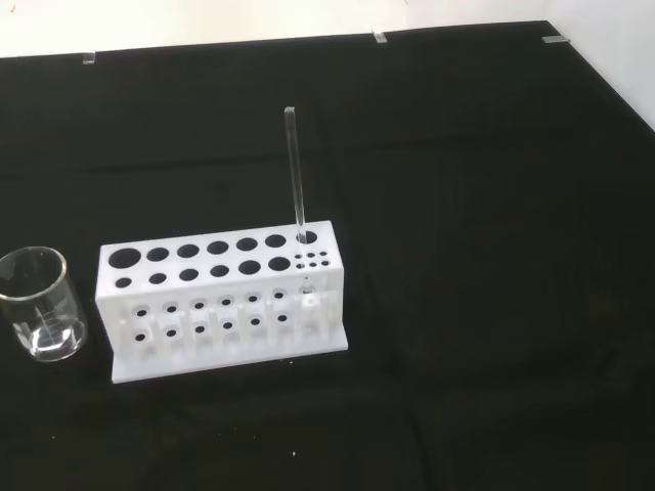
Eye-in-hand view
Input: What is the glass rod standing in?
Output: the white rack
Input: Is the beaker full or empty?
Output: empty
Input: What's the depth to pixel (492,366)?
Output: 24.5 inches
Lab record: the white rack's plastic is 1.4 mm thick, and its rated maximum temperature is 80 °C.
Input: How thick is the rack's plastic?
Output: The rack's plastic is 1.4 mm thick.
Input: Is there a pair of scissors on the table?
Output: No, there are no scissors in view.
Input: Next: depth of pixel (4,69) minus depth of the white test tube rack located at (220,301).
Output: 17.4 inches
